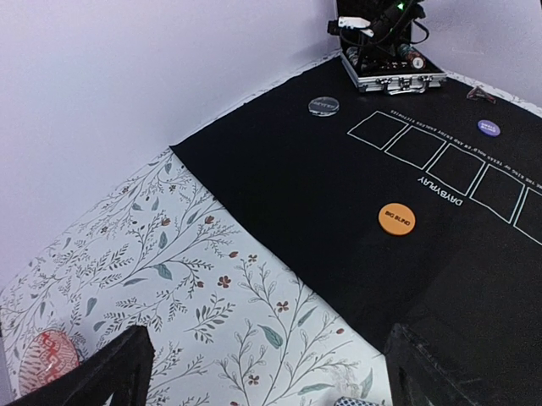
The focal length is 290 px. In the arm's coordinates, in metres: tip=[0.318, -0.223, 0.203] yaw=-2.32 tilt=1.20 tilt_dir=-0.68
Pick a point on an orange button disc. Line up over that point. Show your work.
Orange button disc: at (395, 217)
Going straight down, the gripper lands at: (305, 389)
Gap right in the image ≈ 0.130 m
Gap up in the image ≈ 0.191 m
Image right, in the arm's axes = (cos(yaw), sin(yaw)) = (cos(-2.32), sin(-2.32)) = (-0.681, -0.732)
Image up, in the arm's axes = (-sin(yaw), cos(yaw)) = (0.732, -0.681)
Move = gap right × image right + gap up × image up = 0.130 × (-0.681, -0.732) + 0.191 × (0.732, -0.681) = (0.051, -0.225) m
Goal = tip + move = (0.318, -0.223) + (0.051, -0.225) = (0.369, -0.448) m
Length of the move = √(0.051² + (-0.225)²) = 0.231 m
Lined up already (within 0.02 m)? 0.231 ≥ 0.02, so no
